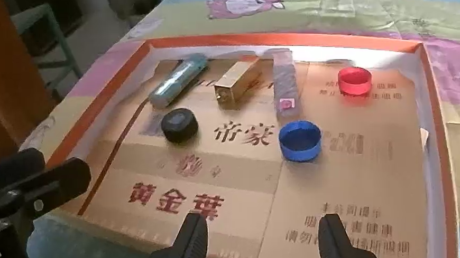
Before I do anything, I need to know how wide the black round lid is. About 29 millimetres.
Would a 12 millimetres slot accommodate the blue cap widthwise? no
